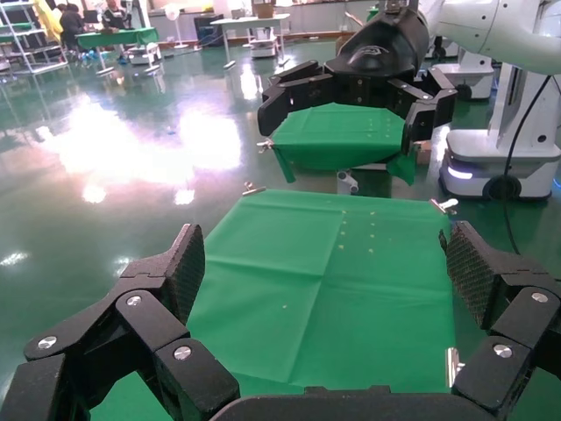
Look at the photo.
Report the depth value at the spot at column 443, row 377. About 2.1 feet
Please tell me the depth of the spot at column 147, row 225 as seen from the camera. About 7.1 feet
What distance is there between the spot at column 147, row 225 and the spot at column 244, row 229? About 4.3 feet
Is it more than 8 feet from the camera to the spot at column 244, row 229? No
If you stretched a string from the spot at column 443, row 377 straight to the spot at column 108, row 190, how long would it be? About 7.8 feet
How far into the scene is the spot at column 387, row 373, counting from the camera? About 2.1 feet
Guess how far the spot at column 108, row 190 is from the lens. About 8.3 feet
